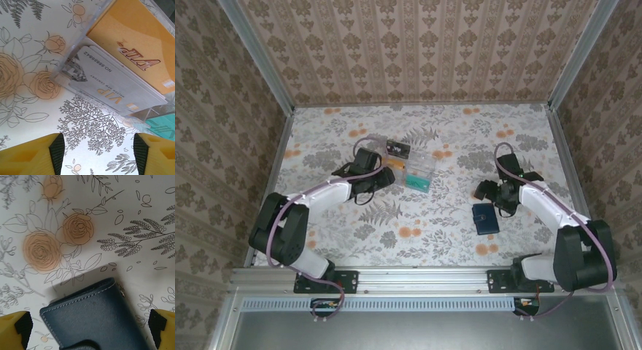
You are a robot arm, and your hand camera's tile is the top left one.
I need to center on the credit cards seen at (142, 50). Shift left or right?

right

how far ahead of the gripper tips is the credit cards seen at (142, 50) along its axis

about 3.0 cm

